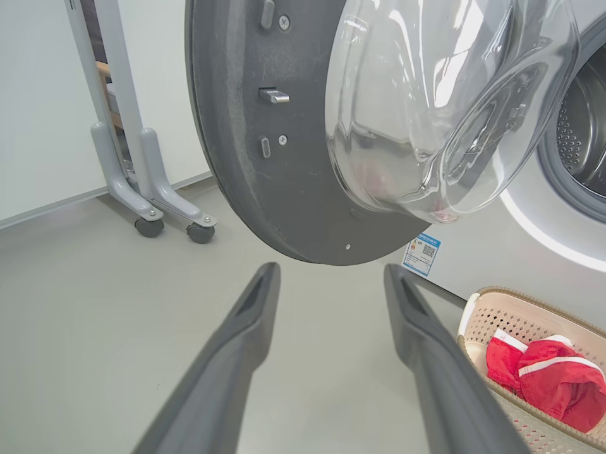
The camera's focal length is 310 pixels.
At what distance from the camera does the surface at column 311, row 257 appear? ~32.5cm
The grey wheeled stand located at column 142, row 184 and the surface at column 163, row 327: which is further from the camera? the grey wheeled stand located at column 142, row 184
What's the distance to the surface at column 72, row 243 from the camera position? ~77.4cm
depth from camera for the surface at column 403, row 384 ~50.5cm
